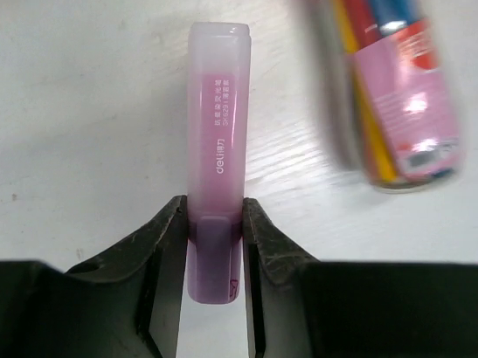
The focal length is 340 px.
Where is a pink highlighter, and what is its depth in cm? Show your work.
Pixel: (218, 112)
Edges: (215, 304), (219, 23)
Size in pixels = √((219 − 215)² + (304 − 23)²) = 281 px
Physical size ≈ 11.4 cm
Distance from the camera = focal length × physical size / size in pixels = 340 × 11.4 / 281 = 13.8 cm
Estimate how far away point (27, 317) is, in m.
0.039
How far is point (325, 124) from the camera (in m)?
0.185
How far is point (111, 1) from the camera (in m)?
0.161
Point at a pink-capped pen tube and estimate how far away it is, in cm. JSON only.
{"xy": [397, 86], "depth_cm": 14.3}
